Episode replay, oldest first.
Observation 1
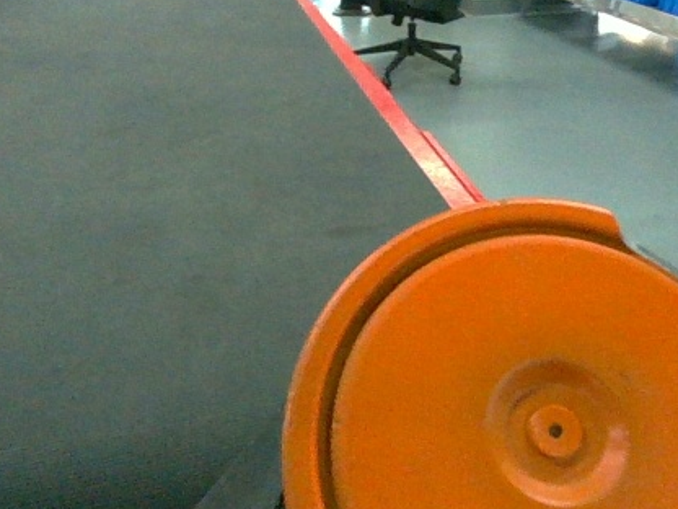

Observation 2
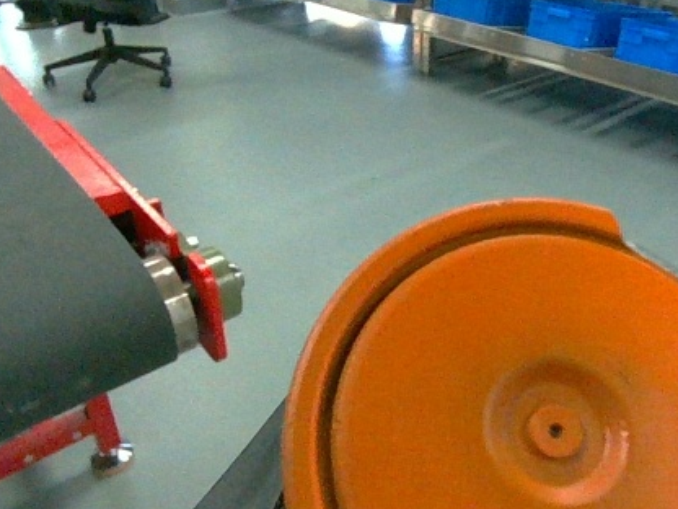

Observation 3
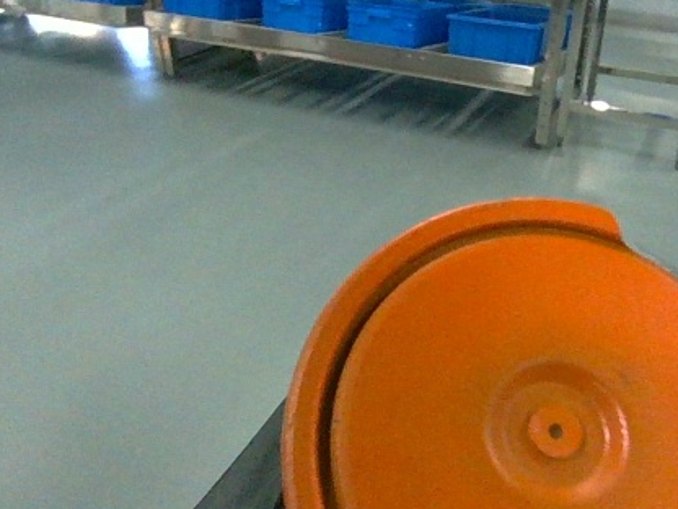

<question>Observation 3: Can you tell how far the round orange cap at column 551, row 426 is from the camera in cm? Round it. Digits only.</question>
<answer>7</answer>
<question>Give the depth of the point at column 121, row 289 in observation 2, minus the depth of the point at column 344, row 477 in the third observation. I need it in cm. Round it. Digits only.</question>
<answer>45</answer>
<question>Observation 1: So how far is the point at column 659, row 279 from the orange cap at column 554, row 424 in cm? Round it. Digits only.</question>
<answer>2</answer>
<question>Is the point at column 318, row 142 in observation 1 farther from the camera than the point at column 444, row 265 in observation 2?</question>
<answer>Yes.</answer>
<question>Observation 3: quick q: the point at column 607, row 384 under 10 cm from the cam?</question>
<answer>Yes.</answer>
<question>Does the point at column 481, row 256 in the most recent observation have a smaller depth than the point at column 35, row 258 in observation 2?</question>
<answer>Yes.</answer>
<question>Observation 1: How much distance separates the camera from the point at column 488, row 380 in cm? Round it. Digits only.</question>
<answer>7</answer>
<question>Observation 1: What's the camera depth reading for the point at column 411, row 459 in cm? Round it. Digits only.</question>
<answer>7</answer>
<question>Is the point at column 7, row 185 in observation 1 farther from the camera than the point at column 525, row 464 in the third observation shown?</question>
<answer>Yes.</answer>
